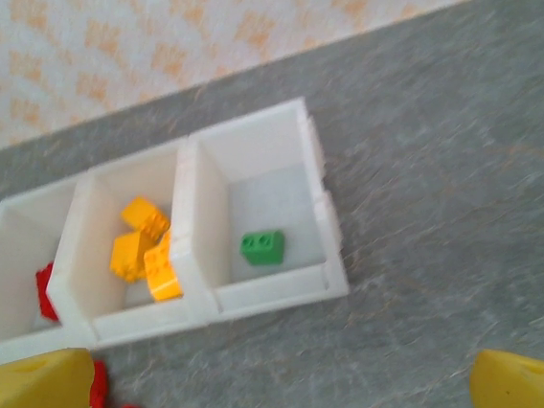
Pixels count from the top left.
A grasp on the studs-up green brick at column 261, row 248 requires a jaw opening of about 4 cm.
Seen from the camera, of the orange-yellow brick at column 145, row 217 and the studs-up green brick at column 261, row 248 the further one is the orange-yellow brick.
